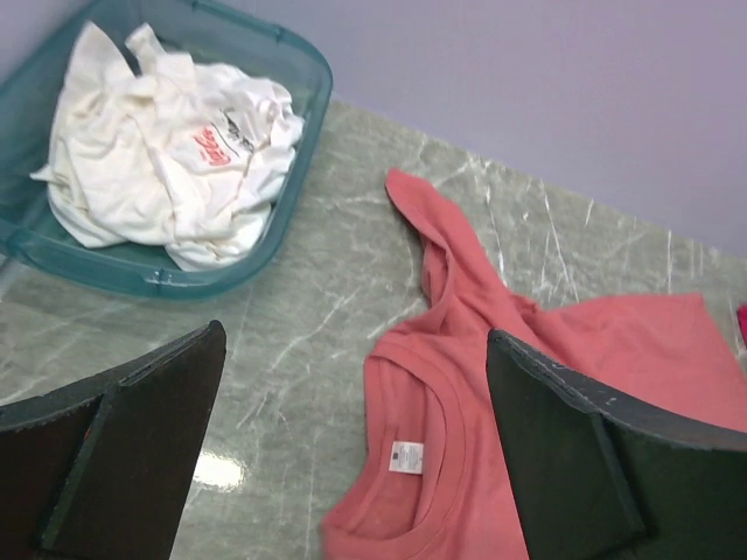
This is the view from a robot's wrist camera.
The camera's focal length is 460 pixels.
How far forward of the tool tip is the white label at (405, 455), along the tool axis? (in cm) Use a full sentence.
In the pointing direction, the distance still to close between the jaws and the white label at (405, 455) is 5.9 cm.
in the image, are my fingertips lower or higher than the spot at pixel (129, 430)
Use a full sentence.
The fingertips are higher in the image.
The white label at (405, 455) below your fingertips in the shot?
Yes.
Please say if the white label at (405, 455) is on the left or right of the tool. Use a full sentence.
Relative to the gripper, the white label at (405, 455) is on the right.
